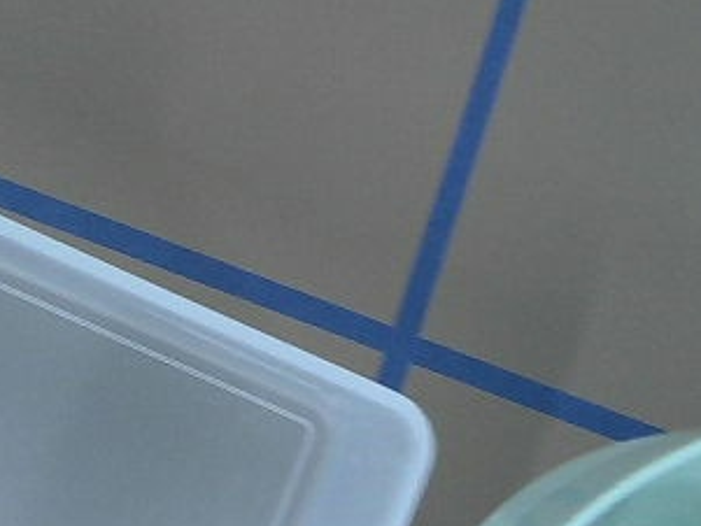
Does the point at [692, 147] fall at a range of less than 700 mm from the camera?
Yes

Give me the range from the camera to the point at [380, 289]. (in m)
0.400 m

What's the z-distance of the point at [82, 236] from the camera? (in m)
0.381 m

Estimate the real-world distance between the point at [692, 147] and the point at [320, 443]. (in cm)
18.6 cm

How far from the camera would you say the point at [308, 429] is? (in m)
0.390 m

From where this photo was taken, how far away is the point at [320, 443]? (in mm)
390 mm

